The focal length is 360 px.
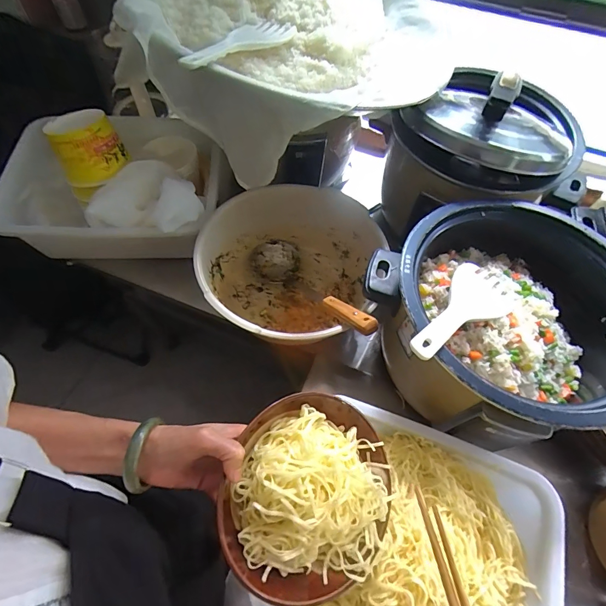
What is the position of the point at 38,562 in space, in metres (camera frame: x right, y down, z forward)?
(-0.132, 0.129, 0.178)

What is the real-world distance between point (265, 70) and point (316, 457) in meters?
0.561

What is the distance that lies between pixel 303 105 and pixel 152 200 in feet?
1.029

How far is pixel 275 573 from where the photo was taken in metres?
0.335

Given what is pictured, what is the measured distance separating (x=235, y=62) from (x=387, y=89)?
283 mm

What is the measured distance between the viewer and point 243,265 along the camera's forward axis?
728mm

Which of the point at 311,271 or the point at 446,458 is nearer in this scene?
the point at 446,458

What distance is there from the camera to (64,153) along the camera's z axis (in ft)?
2.029

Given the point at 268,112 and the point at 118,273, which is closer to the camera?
the point at 268,112

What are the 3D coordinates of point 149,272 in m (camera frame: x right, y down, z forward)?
(-0.316, -0.064, 0.736)

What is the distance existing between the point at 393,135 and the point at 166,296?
55.2cm

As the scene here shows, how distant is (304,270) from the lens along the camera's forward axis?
761mm

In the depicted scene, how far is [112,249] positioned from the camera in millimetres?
682

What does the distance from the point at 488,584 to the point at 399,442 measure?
17.5 centimetres

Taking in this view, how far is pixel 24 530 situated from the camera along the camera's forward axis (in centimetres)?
18.4

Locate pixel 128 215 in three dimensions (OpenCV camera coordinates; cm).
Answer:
(-30.9, -15.6, 63.4)

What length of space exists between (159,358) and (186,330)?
7.11 inches

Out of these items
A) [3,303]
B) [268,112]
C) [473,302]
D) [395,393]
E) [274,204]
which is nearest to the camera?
[473,302]

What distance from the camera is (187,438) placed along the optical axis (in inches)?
12.56

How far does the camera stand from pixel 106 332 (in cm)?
137.7

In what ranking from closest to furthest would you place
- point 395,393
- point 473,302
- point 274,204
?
1. point 473,302
2. point 395,393
3. point 274,204

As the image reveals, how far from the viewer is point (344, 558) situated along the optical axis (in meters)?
0.357

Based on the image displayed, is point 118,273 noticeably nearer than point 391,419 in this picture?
No
